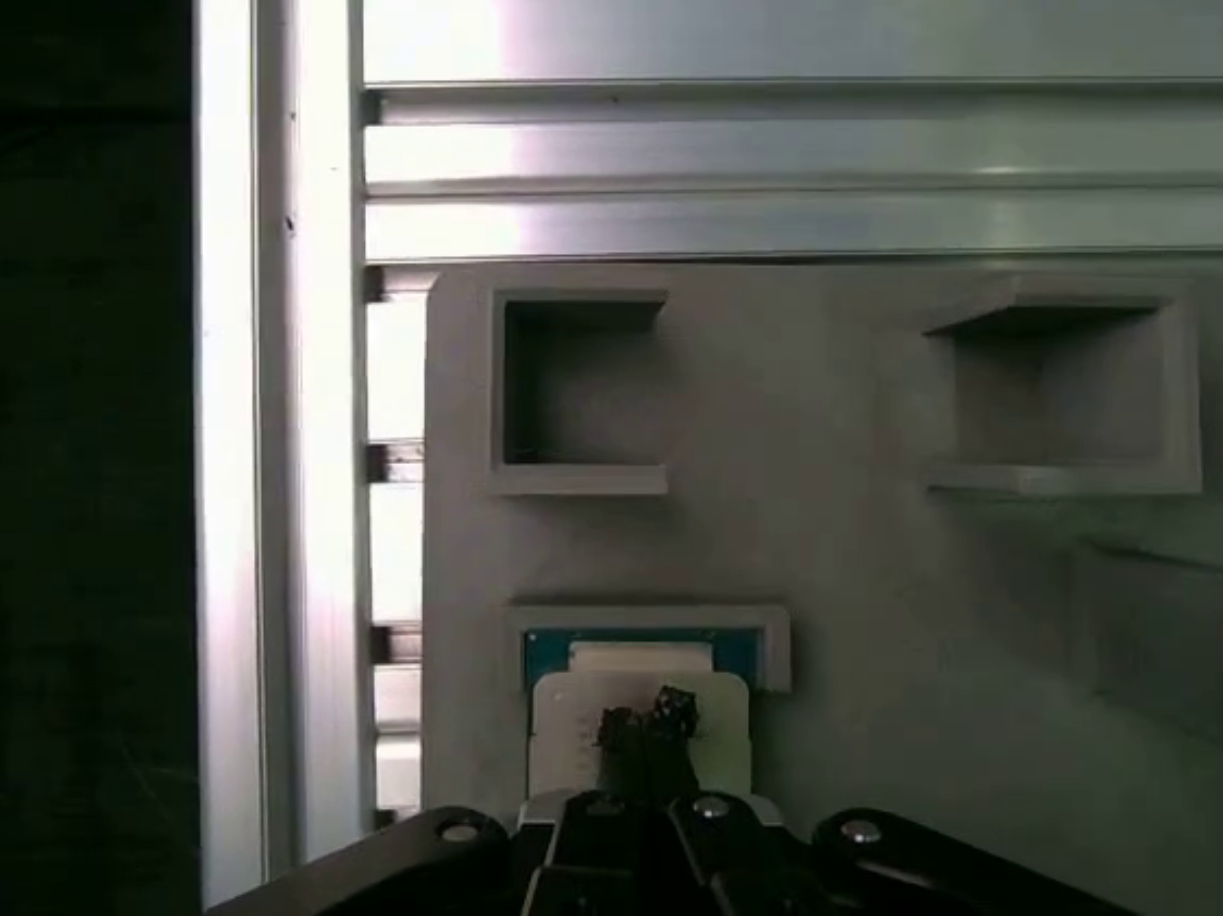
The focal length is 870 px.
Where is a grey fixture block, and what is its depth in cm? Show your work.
Location: (1071, 370)
Edge pixels: (947, 385), (1197, 385)
Size in the image = 1197 - 947 = 250 px
Physical size ≈ 4.8 cm
Depth = focal length * physical size / size in the image = 870 * 4.8 / 250 = 16.7 cm
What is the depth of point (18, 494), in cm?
100.0
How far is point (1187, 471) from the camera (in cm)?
14.8
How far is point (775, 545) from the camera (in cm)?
18.7
